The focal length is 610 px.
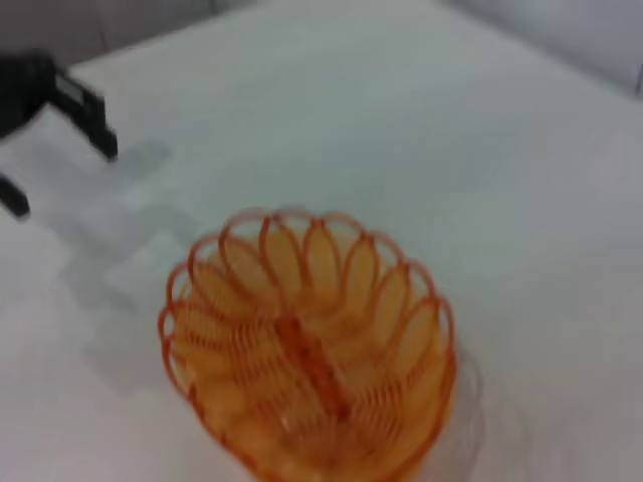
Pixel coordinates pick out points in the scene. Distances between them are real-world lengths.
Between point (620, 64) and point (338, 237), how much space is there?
0.366m

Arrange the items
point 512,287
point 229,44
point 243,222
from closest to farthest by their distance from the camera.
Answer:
point 512,287 → point 243,222 → point 229,44

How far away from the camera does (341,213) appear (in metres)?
0.459

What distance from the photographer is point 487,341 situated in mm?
359

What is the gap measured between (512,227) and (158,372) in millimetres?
255

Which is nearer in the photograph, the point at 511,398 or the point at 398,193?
the point at 511,398

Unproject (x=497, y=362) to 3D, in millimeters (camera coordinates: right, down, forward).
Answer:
(97, 68, 349)

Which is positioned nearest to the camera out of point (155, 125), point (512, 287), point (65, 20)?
point (512, 287)

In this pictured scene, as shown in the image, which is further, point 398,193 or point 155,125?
point 155,125

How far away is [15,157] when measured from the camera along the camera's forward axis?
0.577 m

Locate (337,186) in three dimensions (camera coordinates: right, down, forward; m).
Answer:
(0.007, -0.045, 0.485)

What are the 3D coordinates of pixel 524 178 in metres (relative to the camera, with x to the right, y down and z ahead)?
(0.149, -0.049, 0.463)

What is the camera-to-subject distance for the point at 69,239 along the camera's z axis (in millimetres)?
477

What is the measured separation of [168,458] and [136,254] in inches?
6.85

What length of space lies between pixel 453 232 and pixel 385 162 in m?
0.101

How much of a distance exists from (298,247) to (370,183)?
0.446ft

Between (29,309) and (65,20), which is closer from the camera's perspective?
(29,309)

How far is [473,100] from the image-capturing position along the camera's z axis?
0.549 meters

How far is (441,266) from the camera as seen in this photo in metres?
0.408

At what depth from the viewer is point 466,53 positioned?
2.015 feet

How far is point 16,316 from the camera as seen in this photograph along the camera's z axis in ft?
1.386

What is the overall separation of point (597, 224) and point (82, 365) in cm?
35.0

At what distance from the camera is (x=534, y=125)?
512 mm
